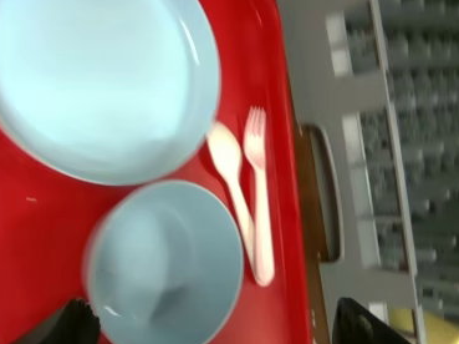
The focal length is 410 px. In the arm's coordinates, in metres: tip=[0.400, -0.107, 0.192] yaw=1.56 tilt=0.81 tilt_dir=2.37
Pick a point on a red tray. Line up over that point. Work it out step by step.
Red tray: at (14, 213)
Going straight down, the gripper lands at: (26, 251)
Offset right in the image ≈ -0.009 m
Offset up in the image ≈ 0.024 m
Image right, in the arm's axes = (cos(yaw), sin(yaw)) = (cos(1.56), sin(1.56)) = (0.011, 1.000)
Image up, in the arm's axes = (-sin(yaw), cos(yaw)) = (-1.000, 0.011)
Move = offset right * image right + offset up * image up = -0.009 * (0.011, 1.000) + 0.024 * (-1.000, 0.011) = (-0.024, -0.009) m
New position = tip + move = (0.400, -0.107) + (-0.024, -0.009) = (0.376, -0.116) m
Length of the move = sqrt((-0.024)^2 + (-0.009)^2) = 0.026 m
Lined up already (within 0.02 m)? 0.026 >= 0.02, so no
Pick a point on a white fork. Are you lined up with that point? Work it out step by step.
White fork: at (255, 125)
Going straight down, the gripper lands at: (26, 251)
Offset right in the image ≈ 0.193 m
Offset up in the image ≈ 0.109 m
Image right, in the arm's axes = (cos(yaw), sin(yaw)) = (cos(1.56), sin(1.56)) = (0.011, 1.000)
Image up, in the arm's axes = (-sin(yaw), cos(yaw)) = (-1.000, 0.011)
Move = offset right * image right + offset up * image up = 0.193 * (0.011, 1.000) + 0.109 * (-1.000, 0.011) = (-0.107, 0.194) m
New position = tip + move = (0.400, -0.107) + (-0.107, 0.194) = (0.293, 0.087) m
Length of the move = sqrt((-0.107)^2 + 0.194^2) = 0.222 m
Lined up (within 0.02 m)? 0.222 >= 0.02, so no
